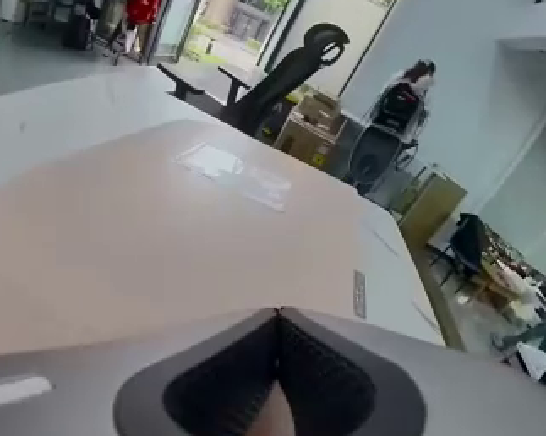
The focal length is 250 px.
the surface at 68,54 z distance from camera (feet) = 6.3
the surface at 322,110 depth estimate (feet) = 7.4
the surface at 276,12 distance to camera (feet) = 7.7
